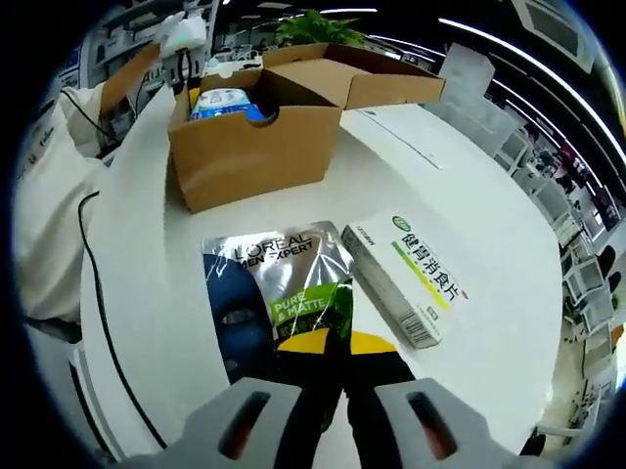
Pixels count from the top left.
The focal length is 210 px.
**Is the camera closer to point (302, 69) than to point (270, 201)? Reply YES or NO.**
NO.

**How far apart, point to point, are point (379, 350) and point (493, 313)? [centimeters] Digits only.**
19.5

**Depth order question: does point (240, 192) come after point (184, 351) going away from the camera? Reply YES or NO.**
YES.

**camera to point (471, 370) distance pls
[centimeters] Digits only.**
12.8

